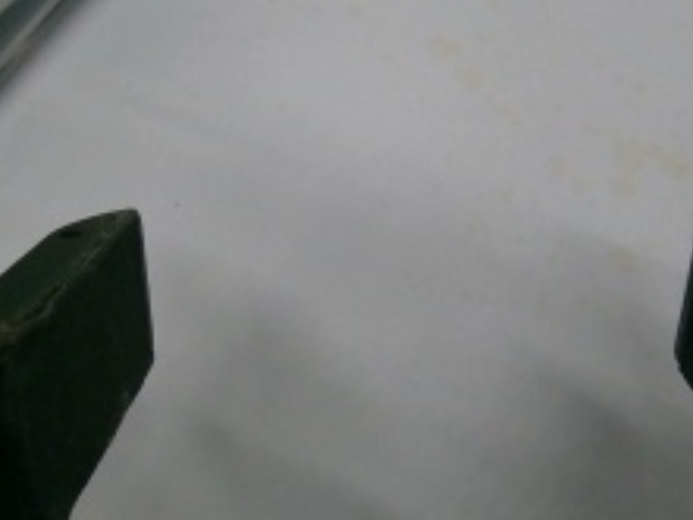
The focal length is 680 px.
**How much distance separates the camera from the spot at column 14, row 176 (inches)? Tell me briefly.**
The spot at column 14, row 176 lies at roughly 5.4 inches from the camera.

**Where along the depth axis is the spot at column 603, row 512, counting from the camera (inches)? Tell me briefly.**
The estimated depth of the spot at column 603, row 512 from the camera is 4.2 inches.

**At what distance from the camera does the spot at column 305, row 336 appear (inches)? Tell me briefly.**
The range from the camera to the spot at column 305, row 336 is 4.8 inches.

